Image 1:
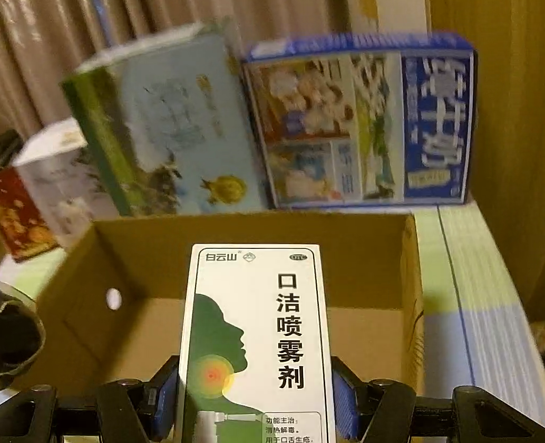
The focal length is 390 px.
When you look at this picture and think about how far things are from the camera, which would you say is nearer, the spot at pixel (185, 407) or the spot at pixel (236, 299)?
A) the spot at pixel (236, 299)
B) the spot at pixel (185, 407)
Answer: B
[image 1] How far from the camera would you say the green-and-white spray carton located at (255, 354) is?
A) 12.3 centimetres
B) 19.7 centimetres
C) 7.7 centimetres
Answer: A
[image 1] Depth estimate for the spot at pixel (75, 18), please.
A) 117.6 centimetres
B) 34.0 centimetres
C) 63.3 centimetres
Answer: A
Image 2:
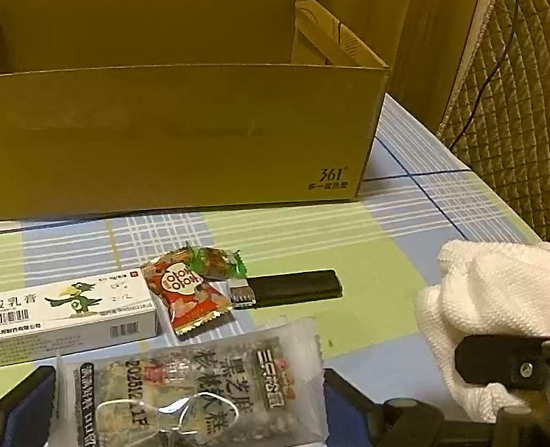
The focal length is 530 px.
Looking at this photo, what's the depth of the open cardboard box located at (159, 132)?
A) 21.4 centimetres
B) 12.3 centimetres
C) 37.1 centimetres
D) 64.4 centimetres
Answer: C
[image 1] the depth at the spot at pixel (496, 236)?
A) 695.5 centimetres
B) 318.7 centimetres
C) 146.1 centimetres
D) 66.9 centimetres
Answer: D
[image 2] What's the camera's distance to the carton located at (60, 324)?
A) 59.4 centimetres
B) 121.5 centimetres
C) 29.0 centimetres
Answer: C
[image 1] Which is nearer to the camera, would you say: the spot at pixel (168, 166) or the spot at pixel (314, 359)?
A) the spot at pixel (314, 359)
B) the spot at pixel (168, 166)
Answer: A
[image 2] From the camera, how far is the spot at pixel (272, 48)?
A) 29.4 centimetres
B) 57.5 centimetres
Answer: B
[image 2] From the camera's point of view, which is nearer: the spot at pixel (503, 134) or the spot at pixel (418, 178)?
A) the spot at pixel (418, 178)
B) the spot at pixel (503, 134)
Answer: A
